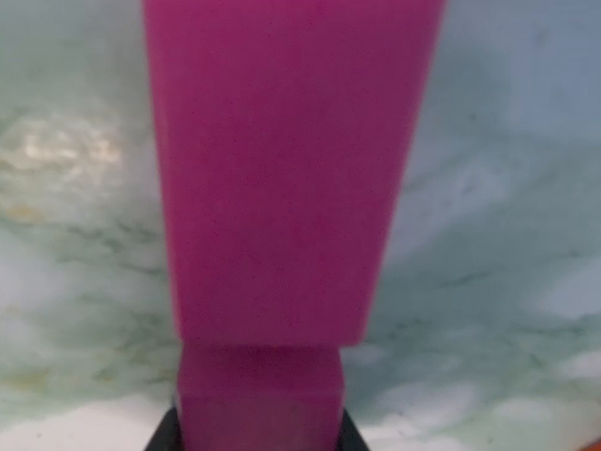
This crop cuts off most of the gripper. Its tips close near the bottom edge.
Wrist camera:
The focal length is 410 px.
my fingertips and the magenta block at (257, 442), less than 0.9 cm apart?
no
